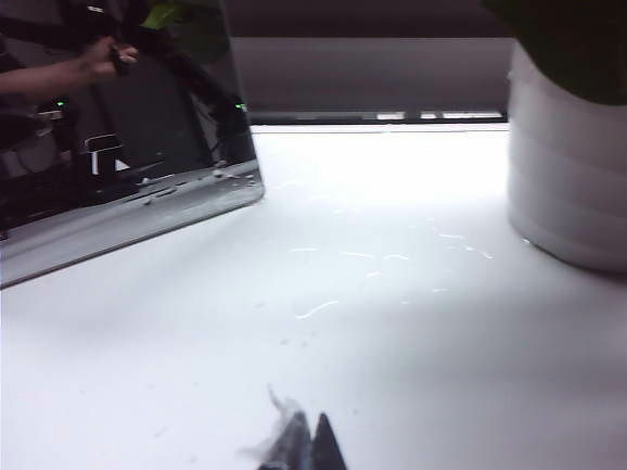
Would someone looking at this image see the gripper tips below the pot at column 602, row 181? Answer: yes
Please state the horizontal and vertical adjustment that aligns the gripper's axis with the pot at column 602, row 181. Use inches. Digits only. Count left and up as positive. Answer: -5.5, -1.0
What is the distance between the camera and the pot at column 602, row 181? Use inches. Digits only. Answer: 10.5
